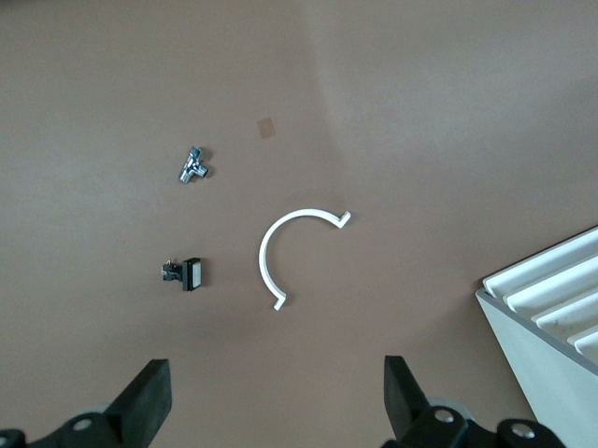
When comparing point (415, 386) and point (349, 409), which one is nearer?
point (415, 386)

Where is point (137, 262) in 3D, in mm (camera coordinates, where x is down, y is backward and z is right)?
(59, -614, -279)

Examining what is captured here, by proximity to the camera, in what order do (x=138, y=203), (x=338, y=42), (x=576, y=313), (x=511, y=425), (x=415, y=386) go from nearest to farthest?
1. (x=511, y=425)
2. (x=415, y=386)
3. (x=576, y=313)
4. (x=338, y=42)
5. (x=138, y=203)

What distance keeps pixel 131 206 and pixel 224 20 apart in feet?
1.100

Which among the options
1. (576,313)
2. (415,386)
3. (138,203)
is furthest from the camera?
(138,203)

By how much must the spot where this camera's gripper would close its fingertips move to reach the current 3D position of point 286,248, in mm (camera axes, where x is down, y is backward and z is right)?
(-28, -437, -15)

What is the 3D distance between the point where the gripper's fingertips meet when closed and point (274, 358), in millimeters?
490

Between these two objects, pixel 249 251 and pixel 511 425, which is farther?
pixel 249 251

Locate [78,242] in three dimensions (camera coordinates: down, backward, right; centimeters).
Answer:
(2.4, -61.3, -38.2)

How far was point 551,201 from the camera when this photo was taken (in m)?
0.576

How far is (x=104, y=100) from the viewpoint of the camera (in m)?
0.582

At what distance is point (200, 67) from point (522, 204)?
0.560 m

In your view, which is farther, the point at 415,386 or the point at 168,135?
the point at 168,135

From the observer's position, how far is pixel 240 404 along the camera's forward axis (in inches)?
25.05

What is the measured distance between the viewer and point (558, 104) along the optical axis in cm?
55.8

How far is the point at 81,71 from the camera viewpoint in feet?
1.895

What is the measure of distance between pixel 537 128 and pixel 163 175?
0.602 meters

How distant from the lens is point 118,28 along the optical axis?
56.7 centimetres

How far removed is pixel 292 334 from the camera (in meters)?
0.619

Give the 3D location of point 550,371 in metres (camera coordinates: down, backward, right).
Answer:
(0.178, -0.445, 0.308)

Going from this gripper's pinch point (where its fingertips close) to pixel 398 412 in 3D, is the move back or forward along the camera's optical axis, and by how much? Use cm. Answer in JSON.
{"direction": "back", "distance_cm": 3.7}

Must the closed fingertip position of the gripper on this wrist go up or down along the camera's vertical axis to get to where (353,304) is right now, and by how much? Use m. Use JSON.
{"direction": "down", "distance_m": 0.067}

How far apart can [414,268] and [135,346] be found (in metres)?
0.499

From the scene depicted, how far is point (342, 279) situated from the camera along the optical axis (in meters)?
0.605

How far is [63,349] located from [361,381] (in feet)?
1.736

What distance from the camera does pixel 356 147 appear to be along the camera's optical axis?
578 mm

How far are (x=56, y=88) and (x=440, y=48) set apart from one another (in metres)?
0.615
